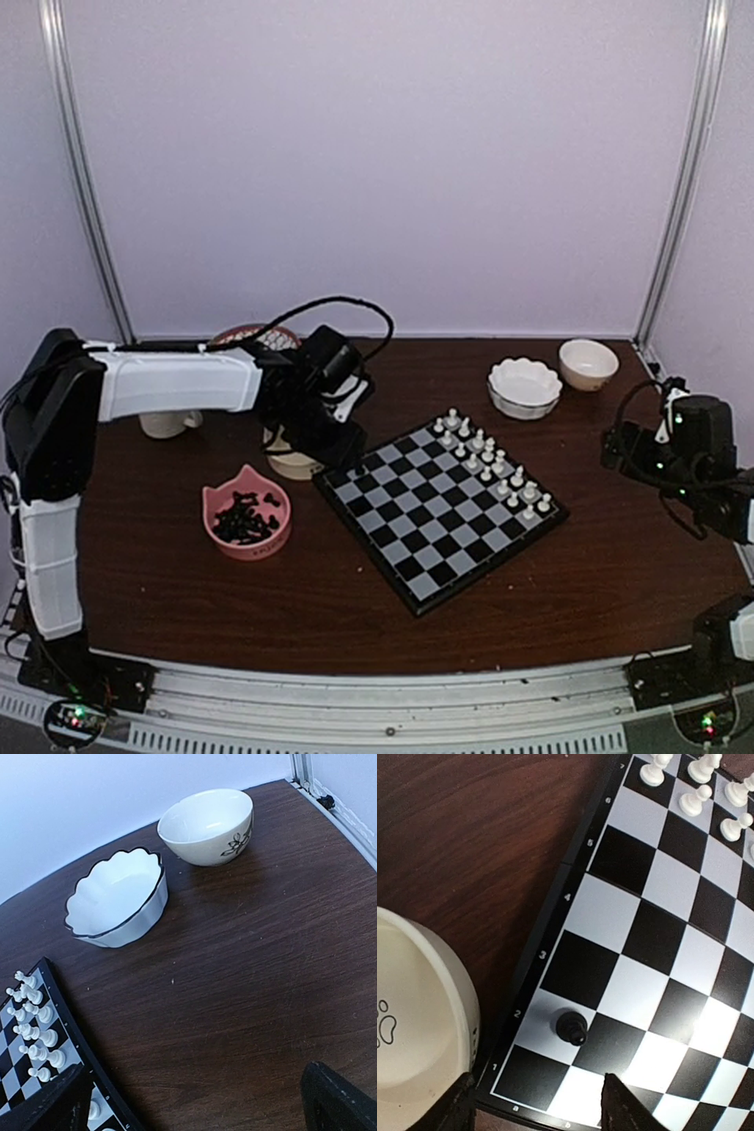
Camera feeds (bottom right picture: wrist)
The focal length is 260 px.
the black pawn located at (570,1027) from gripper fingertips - 3.6 centimetres
